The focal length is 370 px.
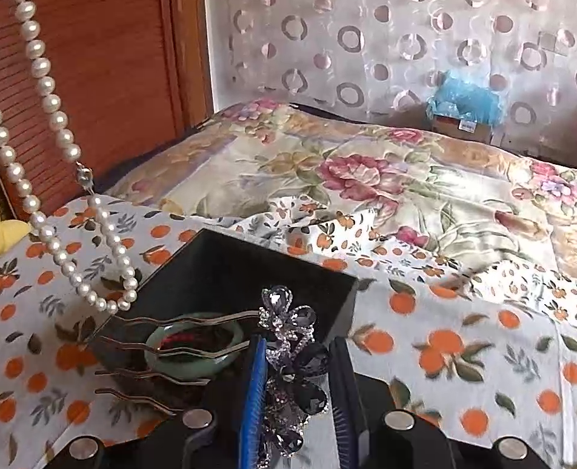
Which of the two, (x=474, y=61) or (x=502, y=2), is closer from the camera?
(x=502, y=2)

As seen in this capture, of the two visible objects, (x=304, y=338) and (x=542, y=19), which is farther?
(x=542, y=19)

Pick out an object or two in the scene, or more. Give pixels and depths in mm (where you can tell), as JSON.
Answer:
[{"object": "black box", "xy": [317, 308]}, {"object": "green jade bangle", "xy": [194, 351]}, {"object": "orange-print cloth", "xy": [481, 393], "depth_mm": 220}, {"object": "purple crystal hair comb", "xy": [291, 368], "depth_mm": 119}, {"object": "necklace", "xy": [15, 89]}, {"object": "floral quilt", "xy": [360, 175], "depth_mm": 1048}]

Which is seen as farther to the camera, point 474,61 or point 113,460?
point 474,61

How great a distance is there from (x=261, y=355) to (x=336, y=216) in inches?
27.31

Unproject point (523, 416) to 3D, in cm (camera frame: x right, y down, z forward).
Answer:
(16.4, 12.5, 19.9)

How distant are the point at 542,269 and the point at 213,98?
214.7cm

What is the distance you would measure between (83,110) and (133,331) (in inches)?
36.55

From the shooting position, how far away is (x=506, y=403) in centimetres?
21.0

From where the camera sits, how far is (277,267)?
0.859ft

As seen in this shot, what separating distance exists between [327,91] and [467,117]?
785 mm

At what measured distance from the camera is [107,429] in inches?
8.17

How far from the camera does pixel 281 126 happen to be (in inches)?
51.26

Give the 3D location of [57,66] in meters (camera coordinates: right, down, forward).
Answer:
(-0.608, -0.453, 0.777)

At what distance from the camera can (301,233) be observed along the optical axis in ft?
2.267

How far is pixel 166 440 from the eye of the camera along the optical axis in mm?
66

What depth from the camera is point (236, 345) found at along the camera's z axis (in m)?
0.231

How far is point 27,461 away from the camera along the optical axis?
0.178m
